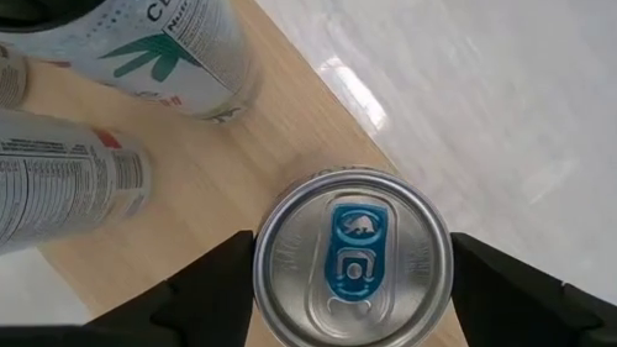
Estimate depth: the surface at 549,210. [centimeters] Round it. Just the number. 28
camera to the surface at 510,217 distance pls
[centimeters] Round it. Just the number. 28
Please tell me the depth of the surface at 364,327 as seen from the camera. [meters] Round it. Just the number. 0.10
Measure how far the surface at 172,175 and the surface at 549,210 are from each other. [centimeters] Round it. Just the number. 25
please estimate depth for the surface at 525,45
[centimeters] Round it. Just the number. 28
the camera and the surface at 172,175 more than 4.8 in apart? yes
